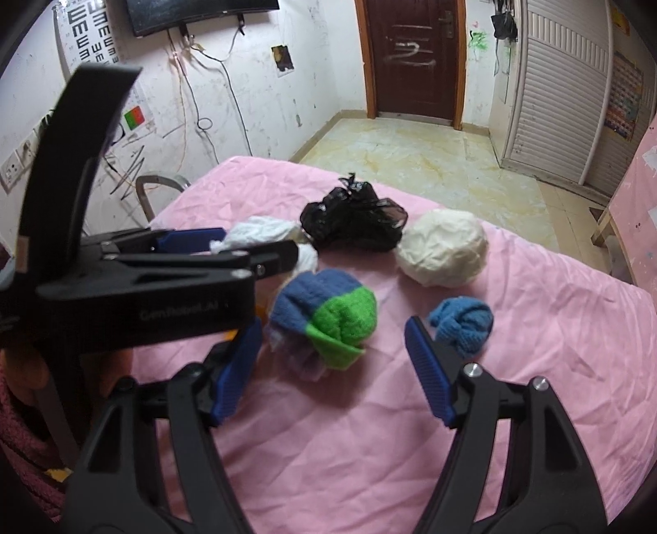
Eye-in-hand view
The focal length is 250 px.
> Estimate how far from the lens the surface at <292, 354> is.
approx. 11.1 cm
> Estimate how far from the lens the surface at <449, 154> is.
approx. 161.2 cm
> Estimate how far from the lens the blue-and-green knitted ball located at <325, 316> is.
approx. 10.4 cm
> Estimate how far from the lens the tissue located at <263, 228> is.
approx. 14.7 cm
> Estimate how far from the lens the surface at <466, 252> is.
approx. 12.6 cm
> Estimate how far from the lens the surface at <201, 276> is.
approx. 7.5 cm
> distance the tissue located at <263, 228> and the blue-and-green knitted ball located at <325, 316>
approx. 7.1 cm
> What is the distance between the camera and the surface at <364, 312>?
approx. 11.1 cm
